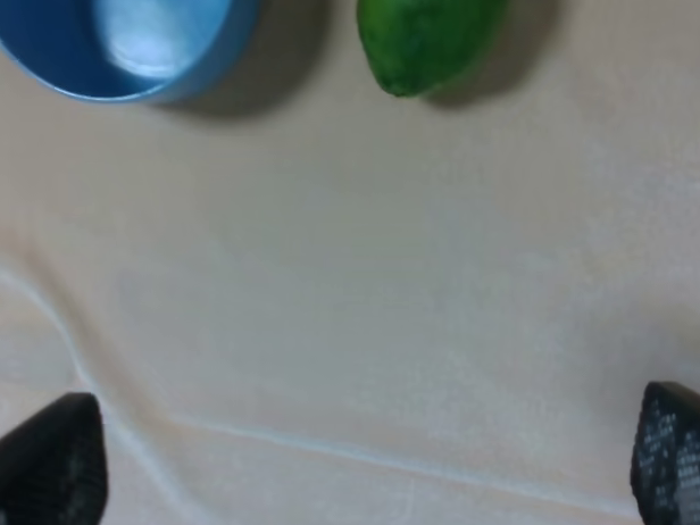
sensor-to-spot at x=47, y=15 distance - 314 mm
the spot at x=98, y=40 depth - 331 mm
the spot at x=456, y=155 to the spot at x=264, y=366 dist - 143 mm
depth to the spot at x=485, y=248 - 326 mm
the spot at x=673, y=108 depth - 306 mm
the spot at x=374, y=388 distance from viewpoint - 344 mm
range to the spot at x=456, y=155 - 321 mm
